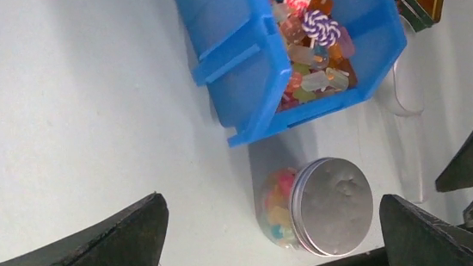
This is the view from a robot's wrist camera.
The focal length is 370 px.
The Euclidean distance from the gripper fingertips to the jar at (x=315, y=204) is 15.2 cm.
